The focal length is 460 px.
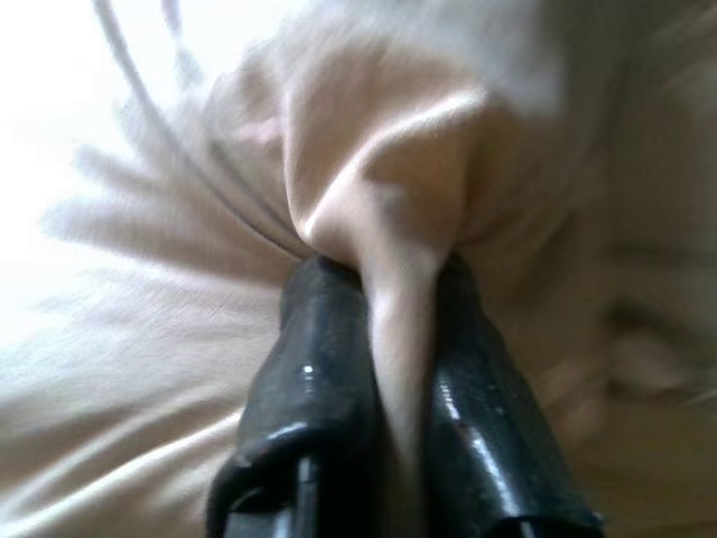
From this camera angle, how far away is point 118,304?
0.317 feet

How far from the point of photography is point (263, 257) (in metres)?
0.09

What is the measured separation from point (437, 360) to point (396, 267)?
0.01 m

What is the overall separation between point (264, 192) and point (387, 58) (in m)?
0.04

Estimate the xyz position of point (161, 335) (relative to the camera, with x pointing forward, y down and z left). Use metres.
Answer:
(0.094, 0.015, 0.041)

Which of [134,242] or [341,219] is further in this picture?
[134,242]

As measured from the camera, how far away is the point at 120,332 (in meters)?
0.10

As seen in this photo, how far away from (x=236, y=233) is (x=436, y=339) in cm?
5.1

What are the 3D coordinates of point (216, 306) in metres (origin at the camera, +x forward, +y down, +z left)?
(0.094, 0.009, 0.029)

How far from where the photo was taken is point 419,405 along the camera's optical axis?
5.6 cm

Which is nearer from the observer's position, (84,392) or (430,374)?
(430,374)

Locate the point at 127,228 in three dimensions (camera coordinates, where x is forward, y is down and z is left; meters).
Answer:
(0.097, -0.008, 0.050)

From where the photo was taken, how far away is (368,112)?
6.6 cm

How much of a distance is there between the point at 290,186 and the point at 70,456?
0.243 feet

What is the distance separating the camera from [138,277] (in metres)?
0.10

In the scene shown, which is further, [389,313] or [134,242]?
[134,242]

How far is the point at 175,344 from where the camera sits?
93 millimetres

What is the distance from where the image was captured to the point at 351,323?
61 mm

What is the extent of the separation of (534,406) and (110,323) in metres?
0.09

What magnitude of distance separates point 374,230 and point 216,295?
1.85 inches

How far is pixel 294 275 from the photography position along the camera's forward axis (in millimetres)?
73
